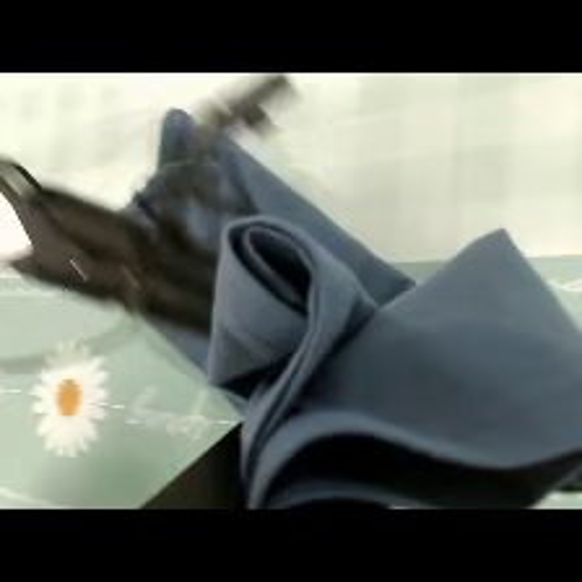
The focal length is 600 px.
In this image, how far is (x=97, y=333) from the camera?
1.979 ft

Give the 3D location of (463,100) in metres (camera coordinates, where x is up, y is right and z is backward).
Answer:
(0.159, 0.150, -0.425)

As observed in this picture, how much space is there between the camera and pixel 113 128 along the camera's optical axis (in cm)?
62.9

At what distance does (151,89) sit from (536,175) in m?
0.384

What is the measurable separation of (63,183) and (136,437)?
0.982 feet

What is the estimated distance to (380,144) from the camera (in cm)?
45.9

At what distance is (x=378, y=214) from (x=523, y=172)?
10.3cm

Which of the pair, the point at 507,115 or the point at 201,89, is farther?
the point at 201,89

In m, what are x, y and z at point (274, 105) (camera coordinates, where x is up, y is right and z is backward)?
(0.191, 0.019, -0.521)

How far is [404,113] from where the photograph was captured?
0.450 meters

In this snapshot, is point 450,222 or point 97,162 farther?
point 97,162

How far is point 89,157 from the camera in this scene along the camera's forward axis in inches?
25.35

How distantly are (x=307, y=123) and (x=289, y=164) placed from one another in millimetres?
37

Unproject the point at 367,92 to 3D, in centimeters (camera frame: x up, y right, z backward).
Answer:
(18.2, 9.0, -46.9)

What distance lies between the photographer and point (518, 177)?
397 mm

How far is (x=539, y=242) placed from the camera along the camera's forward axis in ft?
1.257

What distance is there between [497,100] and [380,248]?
0.415ft

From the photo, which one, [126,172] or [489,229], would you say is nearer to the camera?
[489,229]

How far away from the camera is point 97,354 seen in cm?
59.9

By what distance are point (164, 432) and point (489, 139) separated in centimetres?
35.3

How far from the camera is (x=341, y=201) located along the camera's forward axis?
18.57 inches
